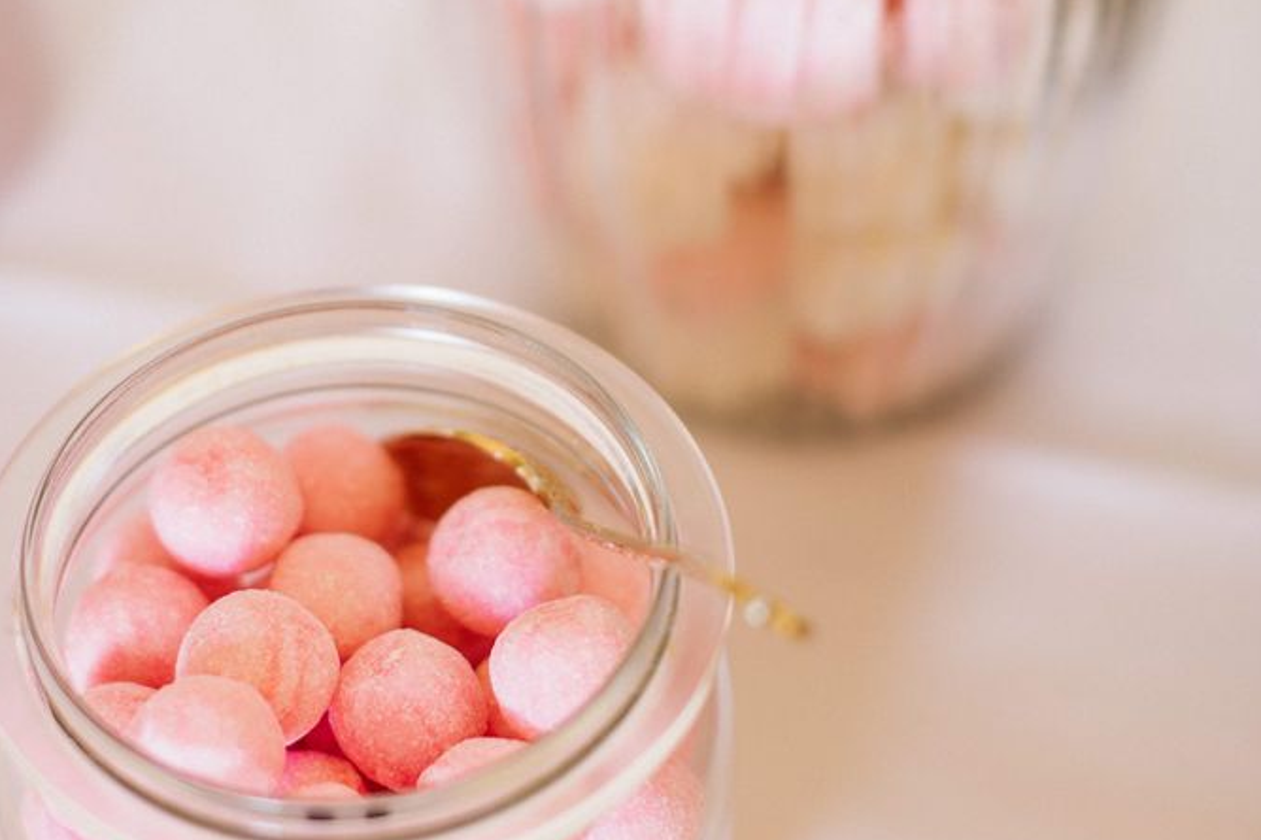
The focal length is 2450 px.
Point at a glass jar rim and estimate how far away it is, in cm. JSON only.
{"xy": [346, 825], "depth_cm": 29.6}
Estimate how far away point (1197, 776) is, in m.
0.405
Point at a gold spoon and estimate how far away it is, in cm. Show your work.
Position in the image: (506, 465)
Opposite edges: (389, 438), (808, 623)
Size in pixels = √((808 − 389)² + (623 − 438)²) = 458 px
Real size ≈ 6.9 cm
Depth = focal length × real size / size in pixels = 2450 × 6.9 / 458 = 36.9 cm
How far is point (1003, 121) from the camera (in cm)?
41.3
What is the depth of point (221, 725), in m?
0.305
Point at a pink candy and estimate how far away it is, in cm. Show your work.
Position in the image: (267, 654)
Opposite edges: (201, 614), (333, 693)
Size in pixels = √((333 − 201)² + (693 − 614)²) = 154 px
Real size ≈ 2.0 cm
Depth = focal length × real size / size in pixels = 2450 × 2.0 / 154 = 31.8 cm
